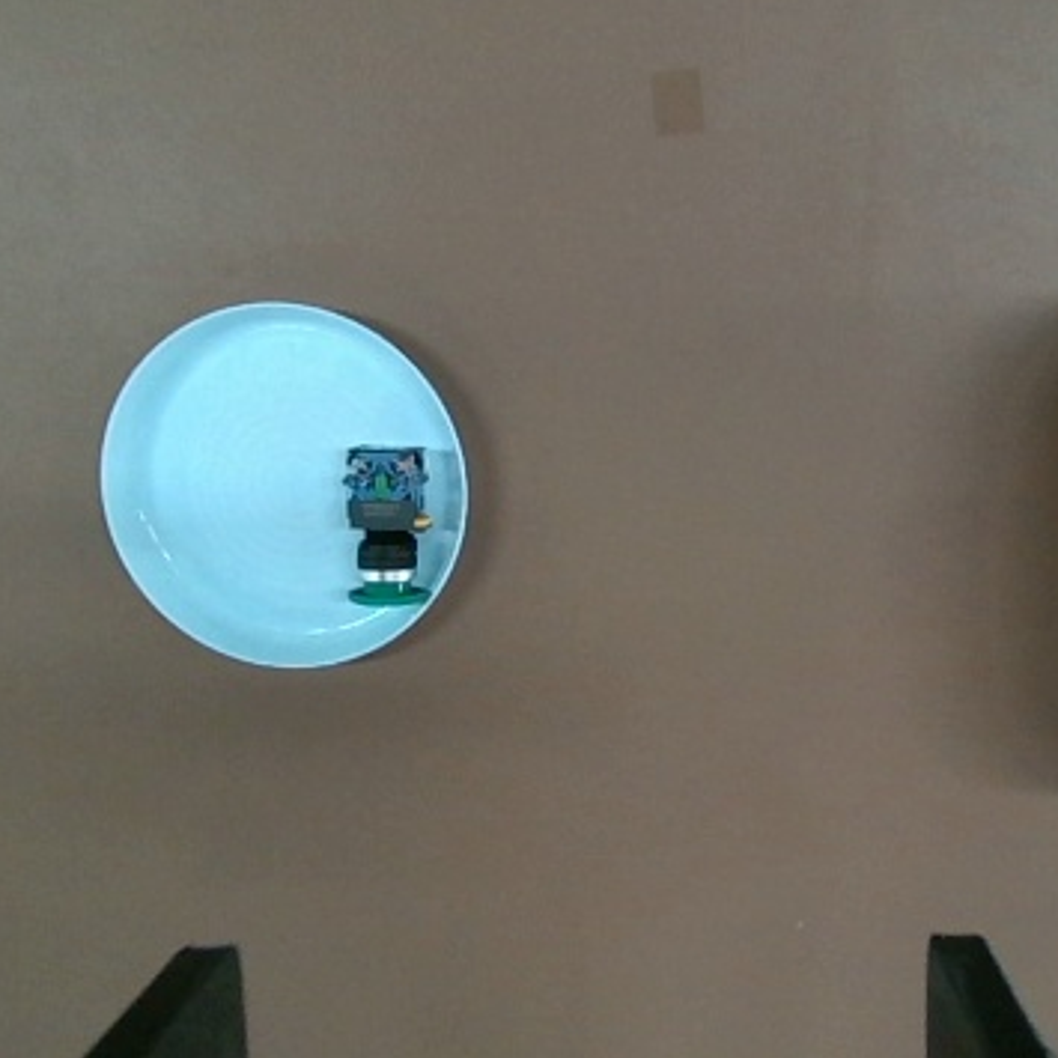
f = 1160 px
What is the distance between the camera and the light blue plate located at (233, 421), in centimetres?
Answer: about 58.5 centimetres
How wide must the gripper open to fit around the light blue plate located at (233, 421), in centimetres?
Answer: about 18.5 centimetres
